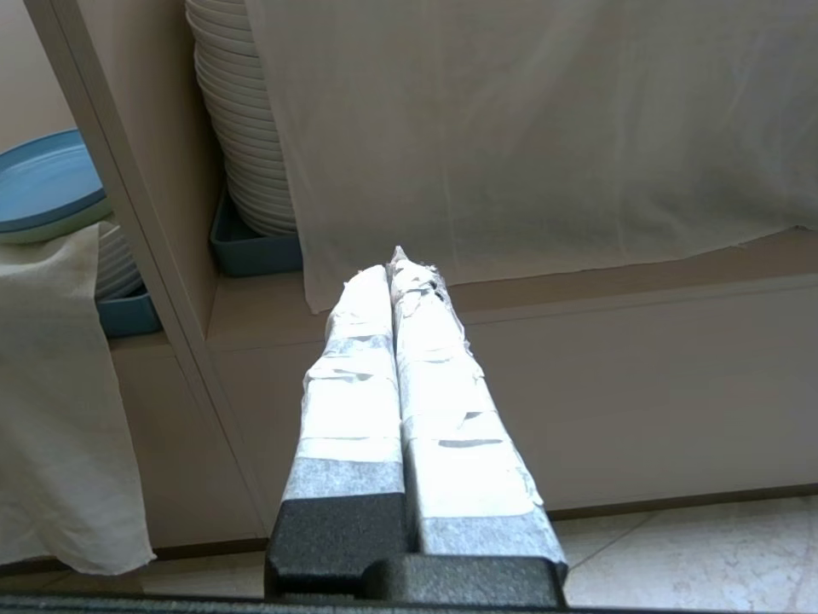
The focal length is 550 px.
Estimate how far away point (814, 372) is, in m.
0.532
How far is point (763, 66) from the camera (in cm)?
43.7
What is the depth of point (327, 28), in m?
0.404
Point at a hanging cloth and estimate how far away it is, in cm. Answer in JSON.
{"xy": [564, 129], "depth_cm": 45.2}
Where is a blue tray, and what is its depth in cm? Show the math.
Location: (248, 247)
Edges: (212, 224), (287, 272)
Apparent span = √((287 - 212)² + (272 - 224)²) = 89 px
True span ≈ 8.5 cm
Distance = focal length × true span / apparent span = 550 × 8.5 / 89 = 52.5 cm
